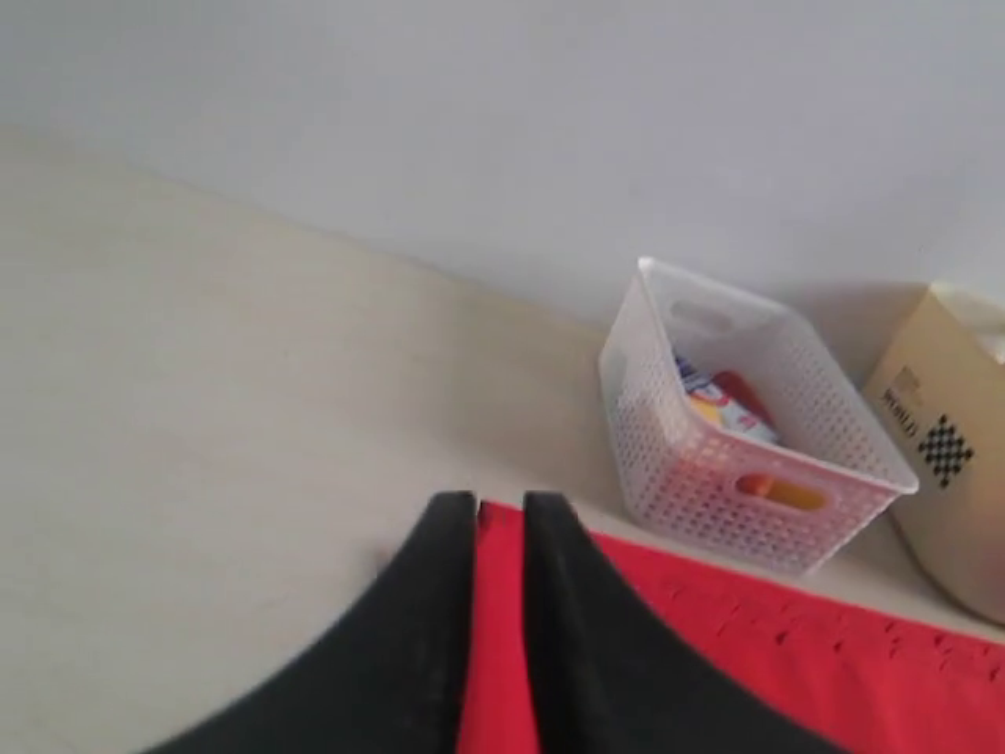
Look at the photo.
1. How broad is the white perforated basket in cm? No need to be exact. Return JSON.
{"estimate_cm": 21}
